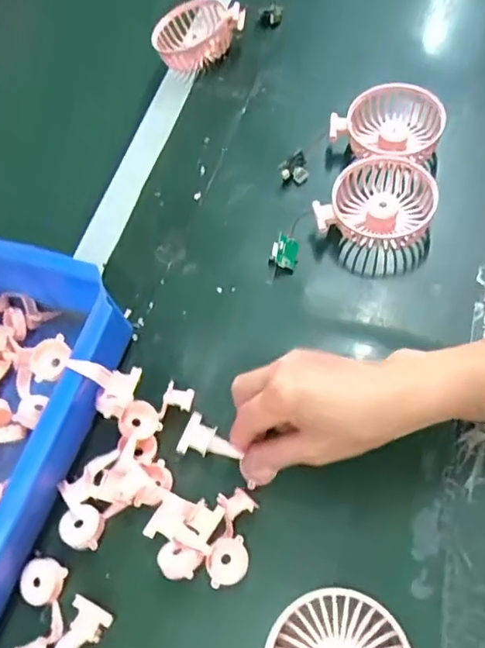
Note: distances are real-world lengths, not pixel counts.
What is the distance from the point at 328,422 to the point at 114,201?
426 millimetres

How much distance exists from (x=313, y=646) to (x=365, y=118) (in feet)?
1.508

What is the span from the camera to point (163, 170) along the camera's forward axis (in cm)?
55.8

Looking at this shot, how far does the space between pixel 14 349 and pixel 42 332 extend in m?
0.028

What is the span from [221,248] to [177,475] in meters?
0.206

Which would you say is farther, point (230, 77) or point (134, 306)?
point (230, 77)

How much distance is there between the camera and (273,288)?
484 mm

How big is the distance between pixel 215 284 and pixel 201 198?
99mm

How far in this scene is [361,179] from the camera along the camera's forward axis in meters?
0.507

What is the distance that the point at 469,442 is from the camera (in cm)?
39.5

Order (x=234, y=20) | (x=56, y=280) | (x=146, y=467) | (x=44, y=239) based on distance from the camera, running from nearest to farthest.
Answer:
(x=146, y=467) < (x=56, y=280) < (x=234, y=20) < (x=44, y=239)

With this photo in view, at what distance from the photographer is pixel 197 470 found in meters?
0.421

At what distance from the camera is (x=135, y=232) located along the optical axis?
531mm

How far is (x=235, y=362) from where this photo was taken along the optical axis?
484 millimetres

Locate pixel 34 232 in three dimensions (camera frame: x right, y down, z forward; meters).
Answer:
(-0.261, -0.114, 0.711)

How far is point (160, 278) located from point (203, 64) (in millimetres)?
273

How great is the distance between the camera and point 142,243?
52.4 cm

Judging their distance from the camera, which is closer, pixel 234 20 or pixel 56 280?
pixel 56 280

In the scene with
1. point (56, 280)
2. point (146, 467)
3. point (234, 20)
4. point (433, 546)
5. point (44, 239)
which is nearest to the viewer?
point (433, 546)

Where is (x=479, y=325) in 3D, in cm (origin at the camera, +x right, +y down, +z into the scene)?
(19.4, 0.1, 43.5)

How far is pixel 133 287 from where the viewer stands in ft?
1.651

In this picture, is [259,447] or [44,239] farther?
[44,239]

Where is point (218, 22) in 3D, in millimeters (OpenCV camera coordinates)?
(-25, -323, 597)
